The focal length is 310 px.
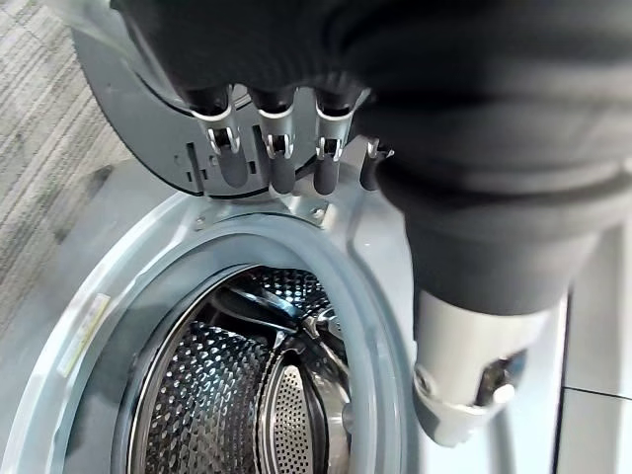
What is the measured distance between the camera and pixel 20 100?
462 millimetres

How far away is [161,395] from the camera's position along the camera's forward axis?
39.8 cm

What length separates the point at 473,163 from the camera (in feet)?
0.166

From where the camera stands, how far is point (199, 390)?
1.778 ft

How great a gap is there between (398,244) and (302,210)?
3.86 inches

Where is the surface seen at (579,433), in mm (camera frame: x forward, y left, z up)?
(128, -108, -75)

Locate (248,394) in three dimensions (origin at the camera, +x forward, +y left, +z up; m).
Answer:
(0.661, 0.159, -0.300)

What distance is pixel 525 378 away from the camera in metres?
0.146

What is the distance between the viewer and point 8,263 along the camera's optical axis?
1.534 ft

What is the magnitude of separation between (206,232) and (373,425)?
0.835ft

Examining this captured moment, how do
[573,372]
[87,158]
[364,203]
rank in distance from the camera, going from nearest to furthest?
[573,372] < [364,203] < [87,158]

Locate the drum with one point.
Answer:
[247, 396]

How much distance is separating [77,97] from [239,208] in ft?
1.470

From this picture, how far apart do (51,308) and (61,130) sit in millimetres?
306

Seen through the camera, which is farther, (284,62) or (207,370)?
(207,370)

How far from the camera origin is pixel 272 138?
0.159 m

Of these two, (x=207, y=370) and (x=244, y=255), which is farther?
(x=207, y=370)

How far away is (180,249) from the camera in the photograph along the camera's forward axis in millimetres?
354
